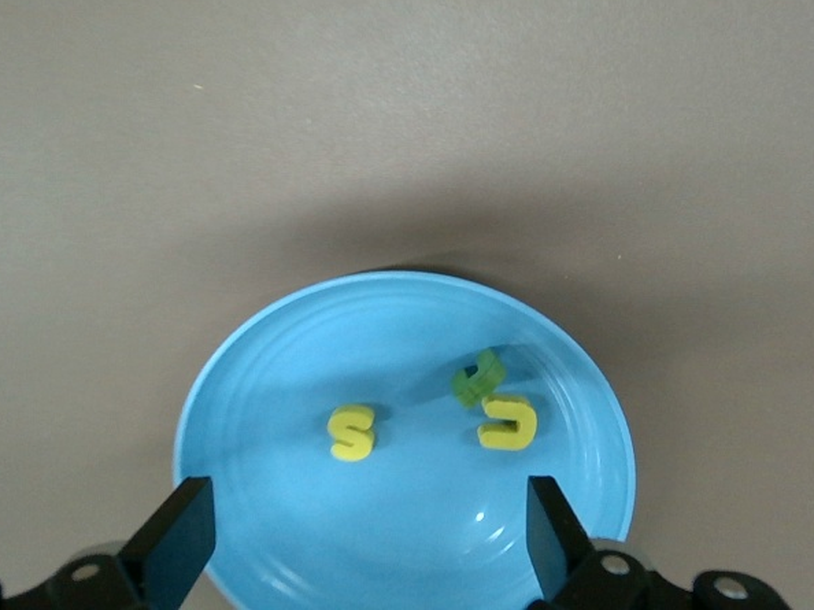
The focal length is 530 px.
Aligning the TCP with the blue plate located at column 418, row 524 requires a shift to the right.
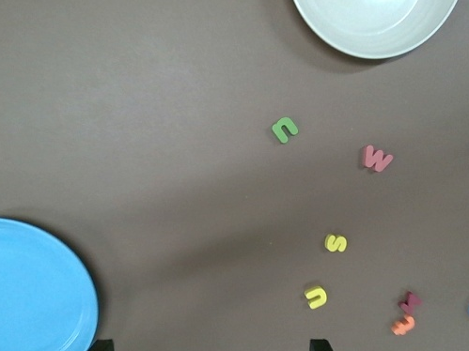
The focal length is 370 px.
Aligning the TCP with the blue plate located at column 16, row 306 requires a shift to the left.
